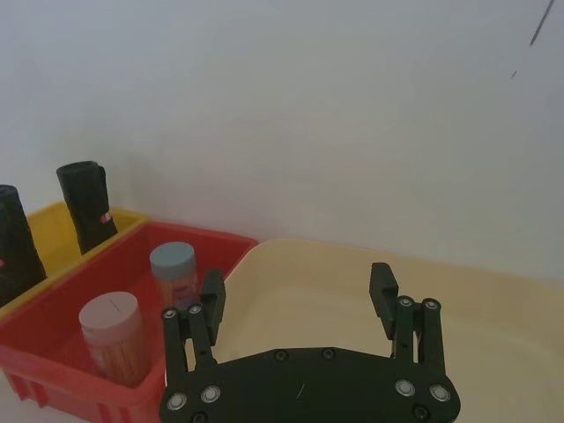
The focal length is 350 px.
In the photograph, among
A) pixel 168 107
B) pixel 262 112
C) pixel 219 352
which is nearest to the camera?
pixel 219 352

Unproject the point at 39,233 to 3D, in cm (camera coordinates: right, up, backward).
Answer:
(-34.8, -3.2, -48.8)

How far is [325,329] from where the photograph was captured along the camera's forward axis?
0.395 metres

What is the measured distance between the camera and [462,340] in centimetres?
36.4

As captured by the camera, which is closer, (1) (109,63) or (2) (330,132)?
(2) (330,132)

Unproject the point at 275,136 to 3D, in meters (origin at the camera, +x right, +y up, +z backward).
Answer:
(-0.010, 0.087, -0.401)

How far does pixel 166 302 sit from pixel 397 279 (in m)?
0.272

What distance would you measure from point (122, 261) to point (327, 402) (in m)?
0.409

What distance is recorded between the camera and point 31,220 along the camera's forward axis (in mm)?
477

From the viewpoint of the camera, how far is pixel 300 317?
41.1 centimetres

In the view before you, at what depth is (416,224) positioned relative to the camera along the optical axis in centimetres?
38.5

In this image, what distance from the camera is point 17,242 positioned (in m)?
0.351

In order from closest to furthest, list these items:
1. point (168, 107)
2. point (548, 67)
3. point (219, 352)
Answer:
1. point (548, 67)
2. point (219, 352)
3. point (168, 107)

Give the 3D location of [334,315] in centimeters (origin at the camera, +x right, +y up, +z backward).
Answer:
(6.0, -12.5, -41.2)

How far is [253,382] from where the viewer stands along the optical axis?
10.8cm

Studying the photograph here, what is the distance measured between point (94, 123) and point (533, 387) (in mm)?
601

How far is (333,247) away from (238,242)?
0.122 metres

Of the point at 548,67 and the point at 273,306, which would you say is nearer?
the point at 548,67

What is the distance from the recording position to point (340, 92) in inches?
13.94

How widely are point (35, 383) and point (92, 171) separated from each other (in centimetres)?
23.5

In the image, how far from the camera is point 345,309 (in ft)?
1.376

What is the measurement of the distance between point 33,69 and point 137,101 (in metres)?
0.176

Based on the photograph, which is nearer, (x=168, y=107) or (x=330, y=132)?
(x=330, y=132)
